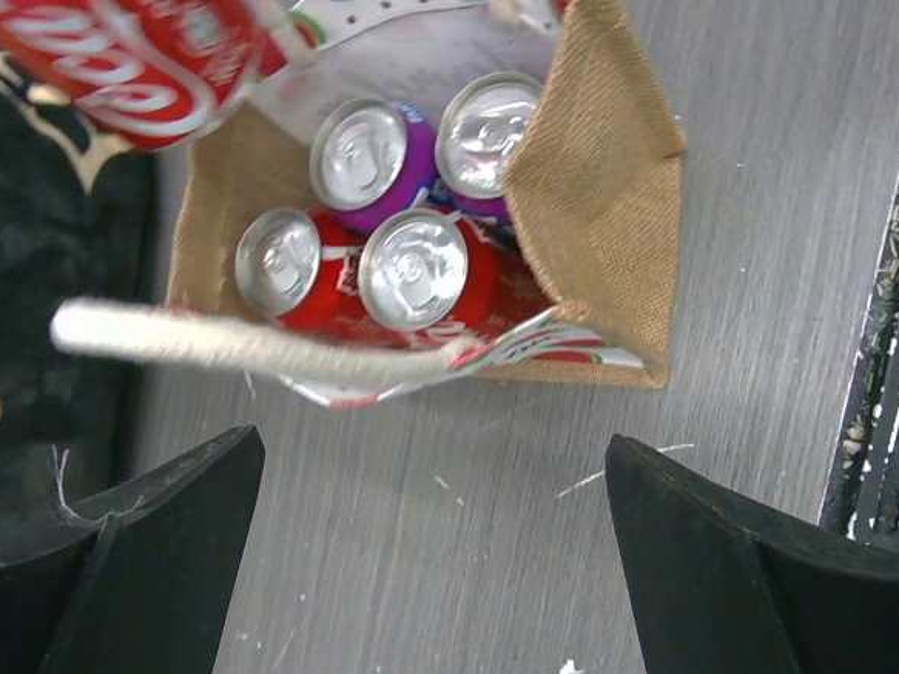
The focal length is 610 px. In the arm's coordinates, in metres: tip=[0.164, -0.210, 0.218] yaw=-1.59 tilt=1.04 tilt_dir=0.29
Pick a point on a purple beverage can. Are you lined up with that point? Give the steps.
Purple beverage can: pixel (488, 119)
Spot straight below the gripper: (612, 431)
Error right in the picture ~ -0.025 m
Error up in the picture ~ 0.132 m
Picture right, in the arm's axes = (cos(yaw), sin(yaw)) = (cos(-1.59), sin(-1.59)) = (-0.019, -1.000)
Picture up, in the arm's axes = (-sin(yaw), cos(yaw)) = (1.000, -0.019)
Move = error right * picture right + error up * picture up = -0.025 * (-0.019, -1.000) + 0.132 * (1.000, -0.019) = (0.132, 0.022) m
Goal = tip + move = (0.164, -0.210) + (0.132, 0.022) = (0.296, -0.188) m
Length of the move = sqrt(0.132**2 + 0.022**2) = 0.134 m
Lined up (within 0.02 m)? 0.134 >= 0.02, so no
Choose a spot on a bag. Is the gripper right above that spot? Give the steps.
Bag: pixel (592, 176)
Spot straight below the gripper: (612, 431)
Error right in the picture ~ 0.013 m (as if seen from straight overhead; perspective puts the point's pixel left of the landing spot)
Error up in the picture ~ 0.109 m
Picture right, in the arm's axes = (cos(yaw), sin(yaw)) = (cos(-1.59), sin(-1.59)) = (-0.019, -1.000)
Picture up, in the arm's axes = (-sin(yaw), cos(yaw)) = (1.000, -0.019)
Move = error right * picture right + error up * picture up = 0.013 * (-0.019, -1.000) + 0.109 * (1.000, -0.019) = (0.109, -0.015) m
Goal = tip + move = (0.164, -0.210) + (0.109, -0.015) = (0.273, -0.225) m
Length of the move = sqrt(0.109**2 + (-0.015)**2) = 0.110 m
Lined up (within 0.02 m)? 0.110 >= 0.02, so no
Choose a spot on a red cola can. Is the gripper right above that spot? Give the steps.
Red cola can: pixel (438, 281)
Spot straight below the gripper: (612, 431)
Error right in the picture ~ -0.047 m
Error up in the picture ~ 0.065 m
Picture right, in the arm's axes = (cos(yaw), sin(yaw)) = (cos(-1.59), sin(-1.59)) = (-0.019, -1.000)
Picture up, in the arm's axes = (-sin(yaw), cos(yaw)) = (1.000, -0.019)
Move = error right * picture right + error up * picture up = -0.047 * (-0.019, -1.000) + 0.065 * (1.000, -0.019) = (0.066, 0.046) m
Goal = tip + move = (0.164, -0.210) + (0.066, 0.046) = (0.230, -0.164) m
Length of the move = sqrt(0.066**2 + 0.046**2) = 0.080 m
Lined up (within 0.02 m)? 0.080 >= 0.02, so no
